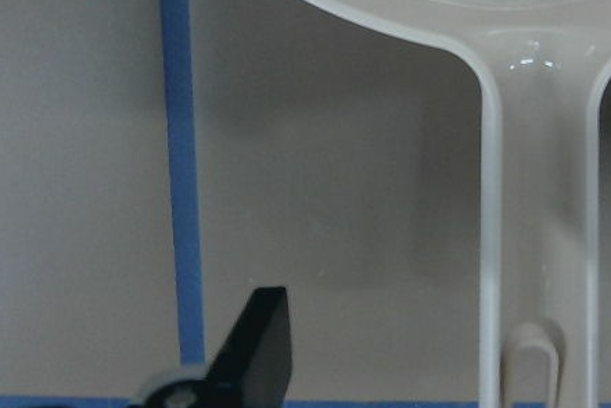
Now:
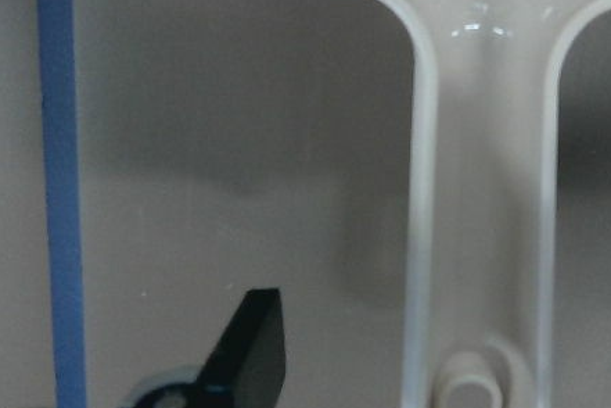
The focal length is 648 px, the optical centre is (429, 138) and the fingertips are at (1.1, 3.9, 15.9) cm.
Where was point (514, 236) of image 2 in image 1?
[563, 234]
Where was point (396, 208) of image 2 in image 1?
[464, 206]
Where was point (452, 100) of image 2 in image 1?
[512, 124]
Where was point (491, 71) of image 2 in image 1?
[543, 98]
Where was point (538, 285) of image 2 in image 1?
[583, 273]
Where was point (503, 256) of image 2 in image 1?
[554, 250]
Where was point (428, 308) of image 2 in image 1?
[499, 291]
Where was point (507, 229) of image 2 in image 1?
[557, 228]
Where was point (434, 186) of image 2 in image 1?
[500, 196]
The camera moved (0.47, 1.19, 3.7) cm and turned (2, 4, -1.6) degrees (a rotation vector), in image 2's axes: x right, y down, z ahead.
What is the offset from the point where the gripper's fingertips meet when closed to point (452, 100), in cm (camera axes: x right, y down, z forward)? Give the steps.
In image 1: (512, 124)
Lens distortion: small
Without the rotation = (512, 124) rotated by (-2, -4, 1.6) degrees = (466, 148)
Parallax in y = 148 − 100 = 48 px
Pixels from centre = 148 − 138 = 10 px
Depth = (focal length × move down − pixels from centre × move ahead) ÷ parallax = (648 × 1.19 − 10 × 3.7) ÷ 48 = (771.12 − 37) ÷ 48 = 734.12 ÷ 48 = 15.3 cm
Right of the camera = (x − centre x) × depth ÷ focal length = (452 − 429) × 15.3 ÷ 648 = 0.5 cm
Down from the camera = (y − centre y) × depth ÷ focal length = (100 − 138) × 15.3 ÷ 648 = -0.9 cm
From the fingertips = (right, down, depth) − fingertips = (0.5, -0.9, 15.3) − (1.1, 3.9, 15.9) = (-0.6, -4.8, -0.6) cm
Between the fingers? no
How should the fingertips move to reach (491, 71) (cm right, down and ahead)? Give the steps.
In image 1: (543, 98)
Lens distortion: small
Without the rotation = (543, 98) rotated by (-2, -4, 1.6) degrees = (497, 123)
Parallax in y = 123 − 71 = 52 px
Pixels from centre = 123 − 138 = -15 px
Depth = (focal length × move down − pixels from centre × move ahead) ÷ parallax = (648 × 1.19 − (-15) × 3.7) ÷ 52 = (771.12 − (-55.5)) ÷ 52 = 826.62 ÷ 52 = 15.9 cm
Right of the camera = (x − centre x) × depth ÷ focal length = (491 − 429) × 15.9 ÷ 648 = 1.5 cm
Down from the camera = (y − centre y) × depth ÷ focal length = (71 − 138) × 15.9 ÷ 648 = -1.6 cm
From the fingertips = (right, down, depth) − fingertips = (1.5, -1.6, 15.9) − (1.1, 3.9, 15.9) = (0.4, -5.5, 0.0) cm
Between the fingers? no
